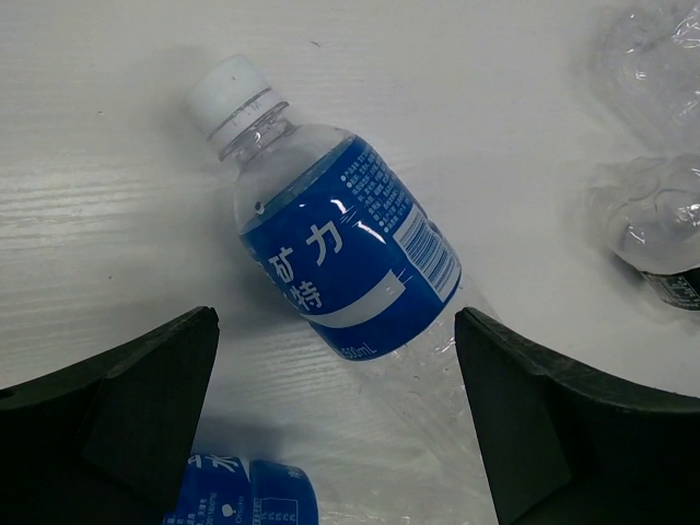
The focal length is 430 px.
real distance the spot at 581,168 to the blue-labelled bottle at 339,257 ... 18.7 centimetres
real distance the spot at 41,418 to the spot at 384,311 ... 10.0 centimetres
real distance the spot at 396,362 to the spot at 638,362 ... 18.5 centimetres
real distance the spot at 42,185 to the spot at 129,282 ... 4.7 centimetres
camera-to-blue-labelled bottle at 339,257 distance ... 14.0 centimetres
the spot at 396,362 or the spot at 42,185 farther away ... the spot at 396,362
